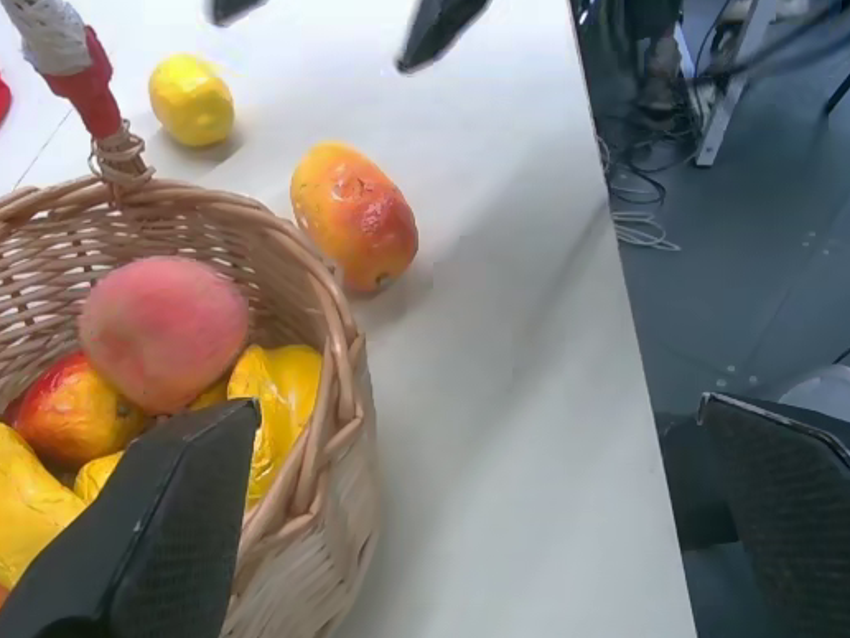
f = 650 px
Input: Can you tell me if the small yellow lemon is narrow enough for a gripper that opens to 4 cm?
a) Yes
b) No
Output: b
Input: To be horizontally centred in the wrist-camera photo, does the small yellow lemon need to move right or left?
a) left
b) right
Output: b
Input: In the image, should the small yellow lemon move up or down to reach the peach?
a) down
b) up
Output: a
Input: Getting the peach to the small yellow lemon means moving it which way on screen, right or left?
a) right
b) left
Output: b
